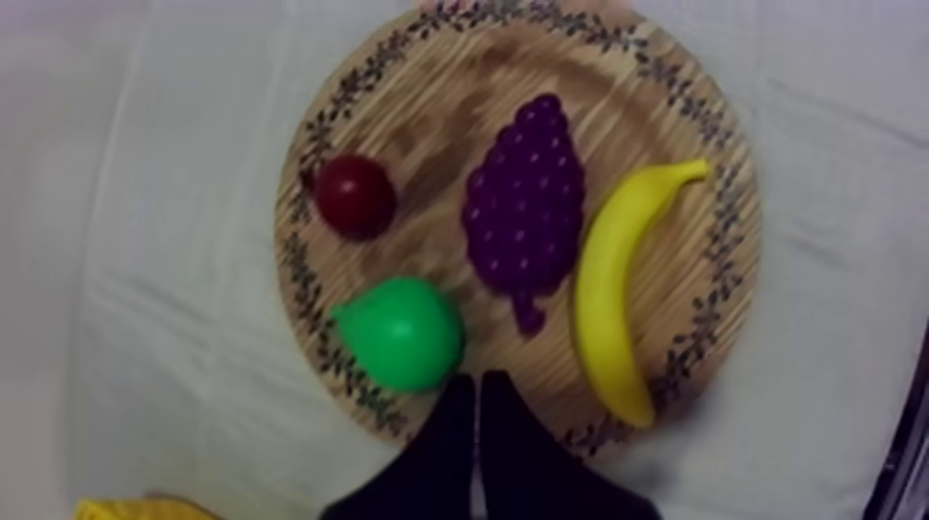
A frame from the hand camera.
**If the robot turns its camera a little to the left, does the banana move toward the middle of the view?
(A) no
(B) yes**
A

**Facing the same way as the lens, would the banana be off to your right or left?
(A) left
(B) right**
B

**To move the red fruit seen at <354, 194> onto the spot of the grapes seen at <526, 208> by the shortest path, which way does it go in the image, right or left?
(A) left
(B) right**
B

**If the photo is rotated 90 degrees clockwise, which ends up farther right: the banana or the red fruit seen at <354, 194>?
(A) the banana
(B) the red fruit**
B

